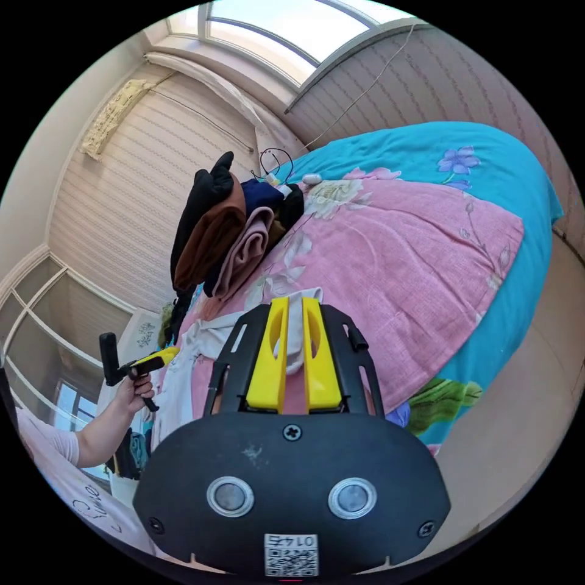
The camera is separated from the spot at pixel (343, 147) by 416 mm.
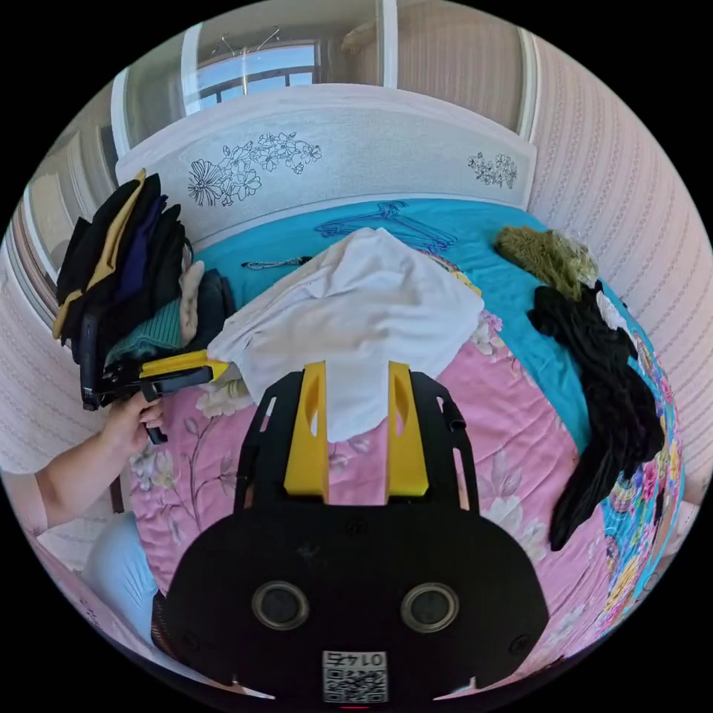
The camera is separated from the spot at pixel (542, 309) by 425 mm.
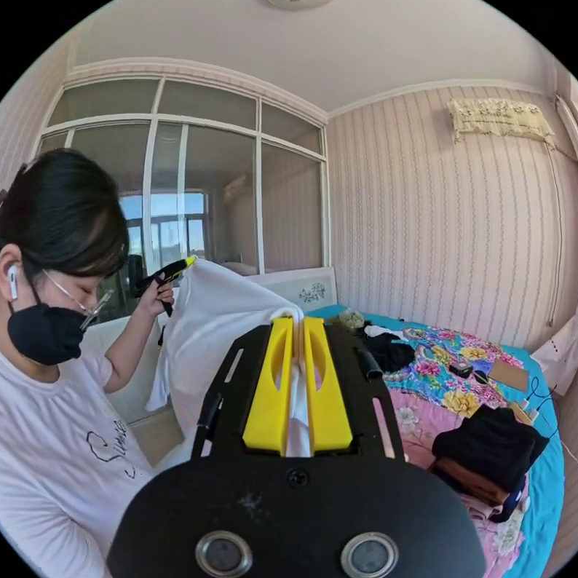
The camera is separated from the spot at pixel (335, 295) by 2438 mm.
